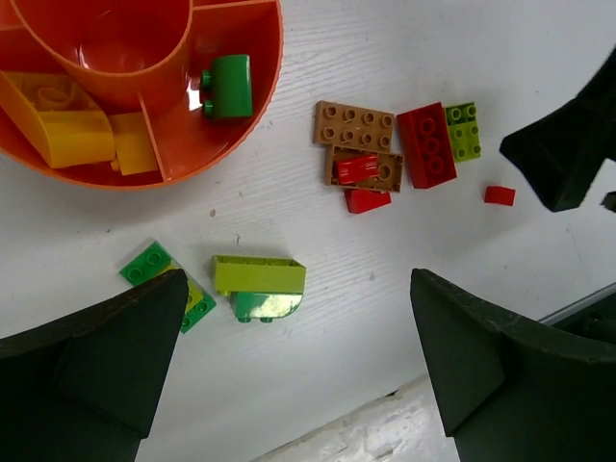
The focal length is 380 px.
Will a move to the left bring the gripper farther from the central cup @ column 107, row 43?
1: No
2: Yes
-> 1
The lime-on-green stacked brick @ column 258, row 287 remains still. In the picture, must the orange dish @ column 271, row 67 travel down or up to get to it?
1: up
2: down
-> 2
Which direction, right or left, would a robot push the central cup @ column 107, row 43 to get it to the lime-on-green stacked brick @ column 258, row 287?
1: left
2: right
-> 2
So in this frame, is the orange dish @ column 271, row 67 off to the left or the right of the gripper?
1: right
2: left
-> 2
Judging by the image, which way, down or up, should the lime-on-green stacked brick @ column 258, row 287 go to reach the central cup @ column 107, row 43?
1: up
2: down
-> 1
